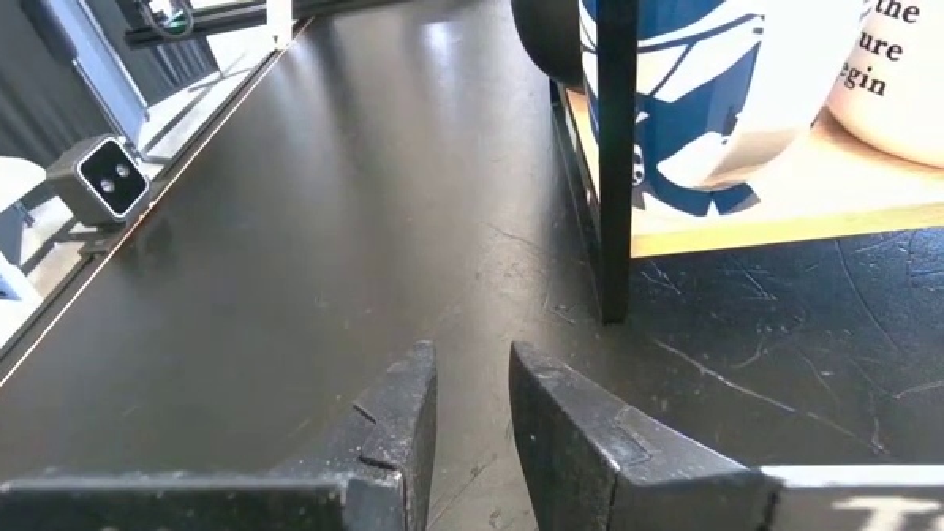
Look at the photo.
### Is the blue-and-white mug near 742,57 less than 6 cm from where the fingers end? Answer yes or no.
no

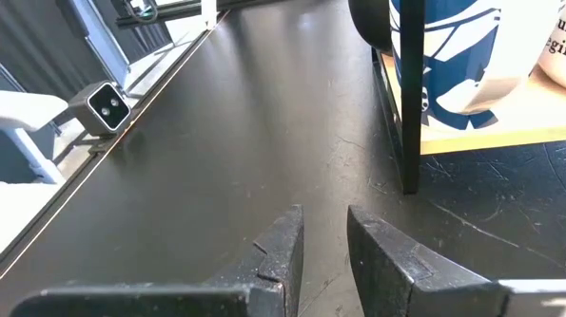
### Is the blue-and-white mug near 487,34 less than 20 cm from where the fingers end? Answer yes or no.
yes

